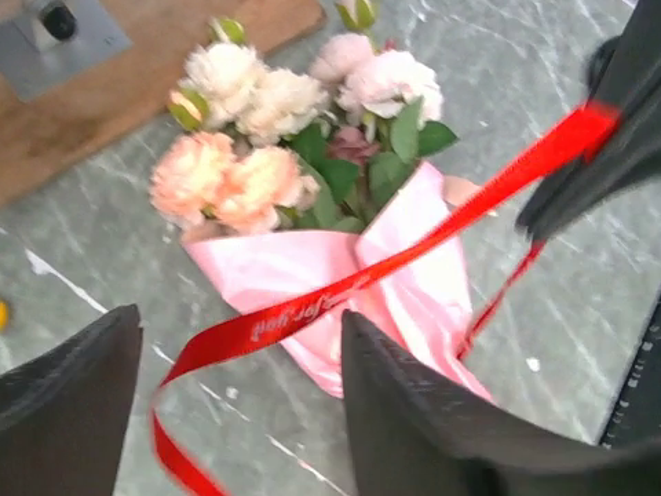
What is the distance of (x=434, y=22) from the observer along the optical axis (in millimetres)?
588

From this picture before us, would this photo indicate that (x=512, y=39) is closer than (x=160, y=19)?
No

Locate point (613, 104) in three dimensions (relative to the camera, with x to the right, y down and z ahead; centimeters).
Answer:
(7.6, -3.9, 17.0)

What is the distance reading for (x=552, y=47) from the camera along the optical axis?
62.4 cm

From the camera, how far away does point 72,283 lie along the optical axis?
0.40m

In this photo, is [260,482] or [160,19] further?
[160,19]

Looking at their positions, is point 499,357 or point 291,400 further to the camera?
point 499,357

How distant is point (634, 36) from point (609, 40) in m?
0.54

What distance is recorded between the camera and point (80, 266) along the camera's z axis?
408 mm

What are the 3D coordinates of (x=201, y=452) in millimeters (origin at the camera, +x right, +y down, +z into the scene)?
(-88, 139, 394)

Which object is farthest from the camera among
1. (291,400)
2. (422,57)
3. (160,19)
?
(422,57)

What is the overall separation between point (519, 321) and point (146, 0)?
40.8 centimetres

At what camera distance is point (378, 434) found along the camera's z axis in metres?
0.10

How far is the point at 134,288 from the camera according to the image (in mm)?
416

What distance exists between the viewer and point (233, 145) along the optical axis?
455 mm

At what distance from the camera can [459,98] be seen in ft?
1.85

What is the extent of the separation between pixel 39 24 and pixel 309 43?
0.23 metres

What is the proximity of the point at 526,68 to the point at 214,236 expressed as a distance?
372 mm

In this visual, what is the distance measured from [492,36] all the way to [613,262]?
0.24m

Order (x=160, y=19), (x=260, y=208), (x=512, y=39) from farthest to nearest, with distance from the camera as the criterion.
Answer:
(x=512, y=39) > (x=160, y=19) > (x=260, y=208)

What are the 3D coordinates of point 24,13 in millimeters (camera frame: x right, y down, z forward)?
(-218, -168, 400)

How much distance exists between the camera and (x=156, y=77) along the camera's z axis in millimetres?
463

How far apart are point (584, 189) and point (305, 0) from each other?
42.2 centimetres
